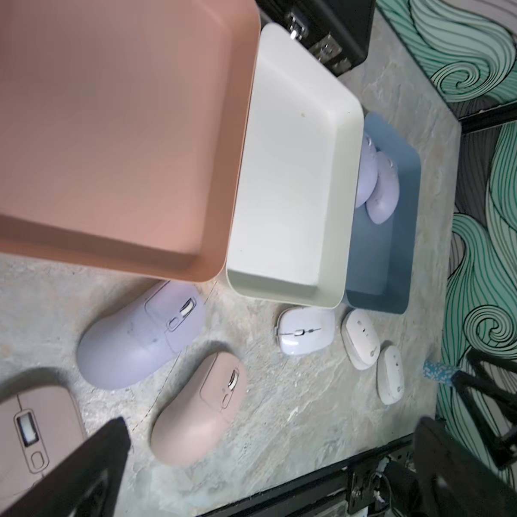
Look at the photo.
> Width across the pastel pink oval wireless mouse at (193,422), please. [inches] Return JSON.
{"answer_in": 2.2}
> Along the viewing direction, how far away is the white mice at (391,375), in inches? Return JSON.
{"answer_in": 19.9}
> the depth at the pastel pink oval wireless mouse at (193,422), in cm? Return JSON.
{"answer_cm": 26.5}
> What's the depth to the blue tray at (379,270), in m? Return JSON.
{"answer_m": 0.516}
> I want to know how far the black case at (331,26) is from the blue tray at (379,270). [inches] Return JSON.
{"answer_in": 13.7}
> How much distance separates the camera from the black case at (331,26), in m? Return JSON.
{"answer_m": 0.334}
